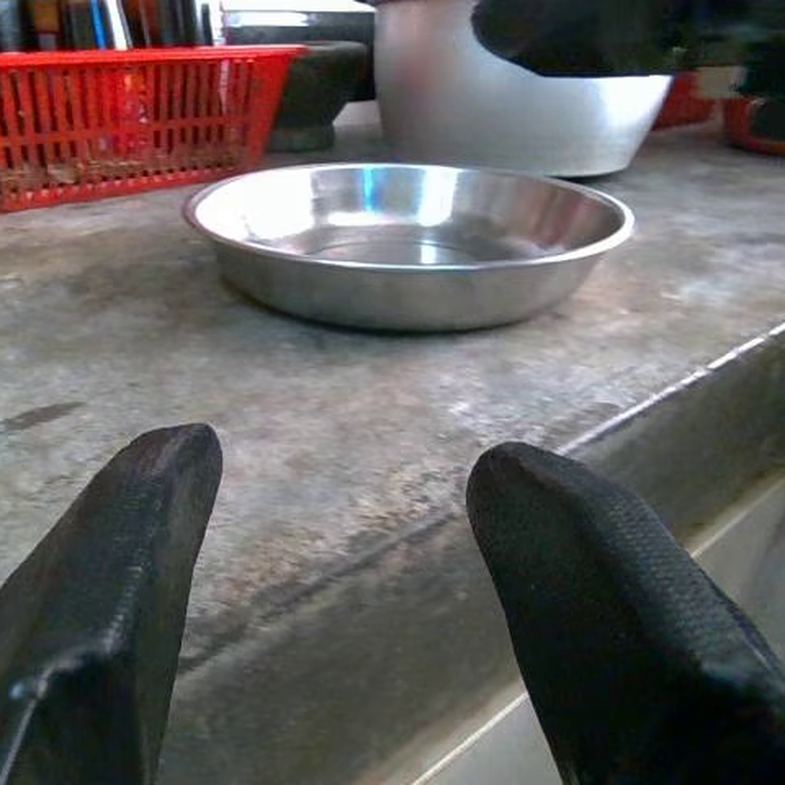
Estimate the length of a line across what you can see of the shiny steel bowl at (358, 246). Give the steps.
Actual size: about 13.5 cm
Endpoints: (215, 246), (615, 246)
Apparent size = 615 - 215 = 400 px
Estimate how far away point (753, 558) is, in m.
0.33
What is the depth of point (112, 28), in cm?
41.8
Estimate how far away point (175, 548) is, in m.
0.08
